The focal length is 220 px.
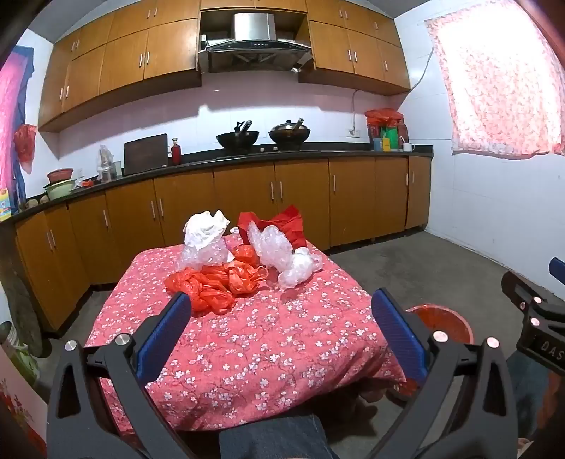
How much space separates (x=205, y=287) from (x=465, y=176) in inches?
80.58

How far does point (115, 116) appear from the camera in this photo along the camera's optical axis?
1.344 meters

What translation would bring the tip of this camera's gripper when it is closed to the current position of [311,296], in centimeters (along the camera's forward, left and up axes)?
(25.8, -5.5, -9.0)

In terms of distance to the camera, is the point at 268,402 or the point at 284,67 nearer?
the point at 268,402

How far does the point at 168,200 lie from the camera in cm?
120.1

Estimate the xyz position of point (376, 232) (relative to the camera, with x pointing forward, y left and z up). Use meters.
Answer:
(1.713, -0.793, -0.027)

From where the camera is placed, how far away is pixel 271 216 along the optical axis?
1422mm

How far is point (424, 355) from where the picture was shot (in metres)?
0.059

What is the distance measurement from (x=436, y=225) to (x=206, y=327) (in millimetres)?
2214

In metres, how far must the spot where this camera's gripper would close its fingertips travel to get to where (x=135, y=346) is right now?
0.090

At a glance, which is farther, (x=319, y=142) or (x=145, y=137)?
(x=319, y=142)

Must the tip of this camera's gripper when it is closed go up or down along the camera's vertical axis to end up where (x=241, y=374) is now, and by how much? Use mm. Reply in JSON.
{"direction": "down", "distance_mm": 153}

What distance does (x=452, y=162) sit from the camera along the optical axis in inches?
56.65

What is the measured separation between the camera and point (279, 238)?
428mm

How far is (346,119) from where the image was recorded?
1.941 m

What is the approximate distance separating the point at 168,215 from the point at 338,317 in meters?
1.228

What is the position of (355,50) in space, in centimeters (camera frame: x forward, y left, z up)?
(138.8, -66.6, 162.7)

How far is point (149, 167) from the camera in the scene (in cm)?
153.0

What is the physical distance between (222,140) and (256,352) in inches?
57.03

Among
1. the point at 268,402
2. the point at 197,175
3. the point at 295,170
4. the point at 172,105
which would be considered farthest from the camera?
the point at 172,105

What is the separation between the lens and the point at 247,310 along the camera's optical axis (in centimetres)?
36.2

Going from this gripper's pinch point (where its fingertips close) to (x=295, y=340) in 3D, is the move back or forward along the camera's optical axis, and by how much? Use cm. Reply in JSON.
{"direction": "forward", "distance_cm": 15.7}

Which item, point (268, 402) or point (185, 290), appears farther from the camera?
point (185, 290)

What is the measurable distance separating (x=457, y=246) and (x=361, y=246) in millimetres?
968

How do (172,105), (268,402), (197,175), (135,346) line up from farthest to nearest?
(172,105) > (197,175) > (268,402) > (135,346)

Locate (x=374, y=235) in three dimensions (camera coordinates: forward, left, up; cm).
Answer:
(172.2, -77.3, -5.1)

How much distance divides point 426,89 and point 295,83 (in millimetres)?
1326
